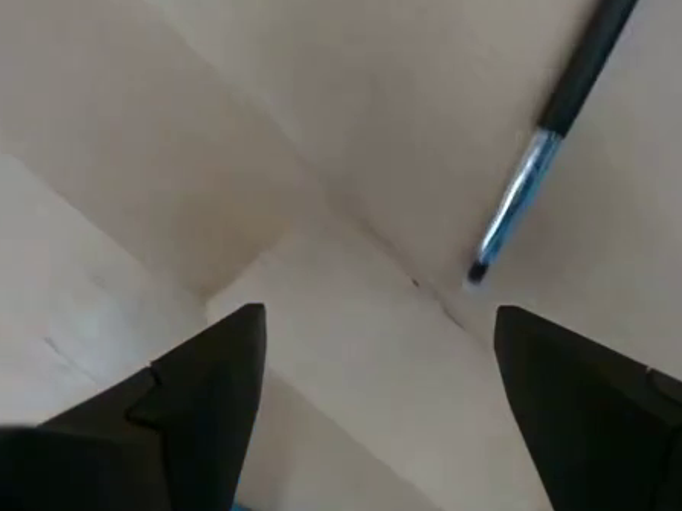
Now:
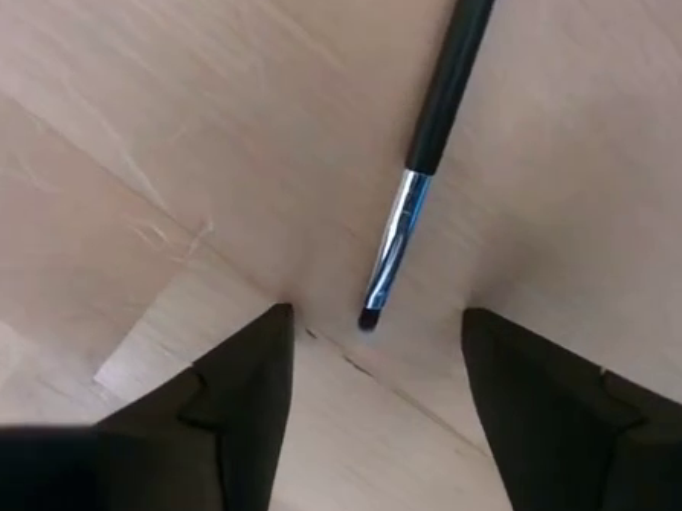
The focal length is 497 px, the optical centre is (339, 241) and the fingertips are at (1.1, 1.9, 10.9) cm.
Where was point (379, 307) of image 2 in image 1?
[489, 262]
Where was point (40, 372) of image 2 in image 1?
[154, 304]
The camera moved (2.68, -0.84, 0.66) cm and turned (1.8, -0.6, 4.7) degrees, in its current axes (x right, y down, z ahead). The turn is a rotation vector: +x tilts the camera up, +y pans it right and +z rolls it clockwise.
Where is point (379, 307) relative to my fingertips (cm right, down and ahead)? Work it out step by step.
Same point in image 1: (489, 262)
Lens distortion: small
With the camera's turn undone = (489, 262) rotated by (-1.8, 0.6, -4.7) degrees = (497, 265)
Disparity in x = 497 - 379 = 118 px
Pixels from centre = 497 - 339 = 158 px
Depth = (focal length * move right - pixels from centre * move ahead) / disparity = (497 * 2.68 - 158 * 0.66) / 118 = (1331.96 - 104.28) / 118 = 1227.68 / 118 = 10.4 cm
Right of the camera = (x - centre x) * depth / focal length = (379 - 339) * 10.4 / 497 = 0.8 cm
Down from the camera = (y - centre y) * depth / focal length = (307 - 241) * 10.4 / 497 = 1.4 cm
Offset = (right, down, depth) - fingertips = (0.8, 1.4, 10.4) - (1.1, 1.9, 10.9) = (-0.3, -0.5, -0.5) cm
Between the fingers? yes
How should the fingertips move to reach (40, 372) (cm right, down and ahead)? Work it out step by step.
Same point in image 1: (154, 304)
Lens distortion: small
With the camera's turn undone = (154, 304) rotated by (-1.8, 0.6, -4.7) degrees = (165, 334)
Disparity in x = 165 - 40 = 125 px
Pixels from centre = 165 - 339 = -174 px
Depth = (focal length * move right - pixels from centre * move ahead) / disparity = (497 * 2.68 - (-174) * 0.66) / 125 = (1331.96 - (-114.84)) / 125 = 1446.8 / 125 = 11.6 cm
Right of the camera = (x - centre x) * depth / focal length = (40 - 339) * 11.6 / 497 = -7.0 cm
Down from the camera = (y - centre y) * depth / focal length = (372 - 241) * 11.6 / 497 = 3.1 cm
Offset = (right, down, depth) - fingertips = (-7.0, 3.1, 11.6) - (1.1, 1.9, 10.9) = (-8.1, 1.2, 0.7) cm
Between the fingers? no
